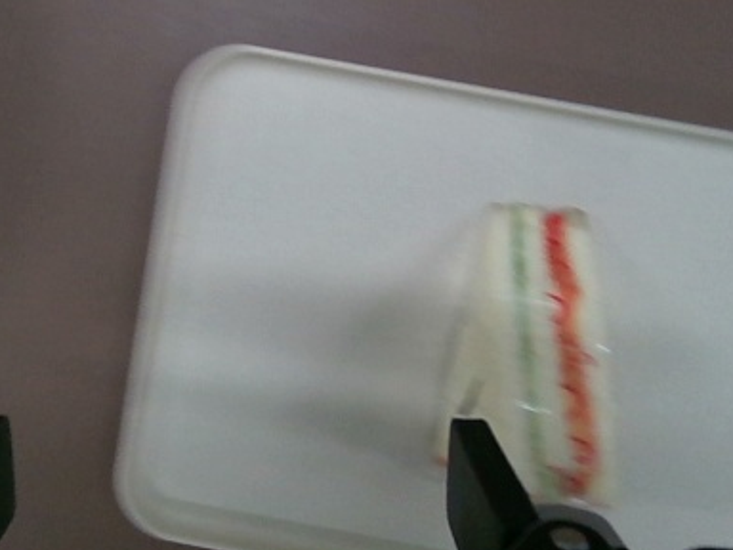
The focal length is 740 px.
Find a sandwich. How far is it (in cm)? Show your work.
Location: (543, 342)
Edges: (444, 350), (606, 356)
Size in pixels = √((606 - 444)² + (356 - 350)²) = 162 px
Physical size ≈ 8.1 cm
Distance = focal length × physical size / size in pixels = 740 × 8.1 / 162 = 37.0 cm
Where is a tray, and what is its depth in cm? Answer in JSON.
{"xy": [327, 220], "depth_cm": 38.4}
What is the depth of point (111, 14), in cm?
38.3
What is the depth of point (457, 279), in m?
0.384
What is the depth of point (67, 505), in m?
0.406
